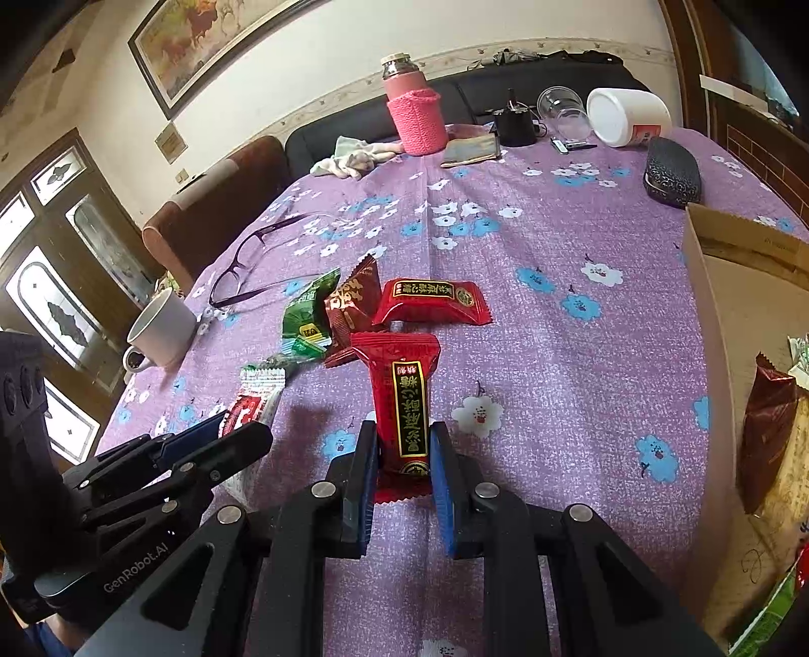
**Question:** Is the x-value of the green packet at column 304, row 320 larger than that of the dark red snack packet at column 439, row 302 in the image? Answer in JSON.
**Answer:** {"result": "no"}

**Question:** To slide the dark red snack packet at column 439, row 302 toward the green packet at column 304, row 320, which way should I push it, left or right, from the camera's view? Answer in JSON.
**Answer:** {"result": "left"}

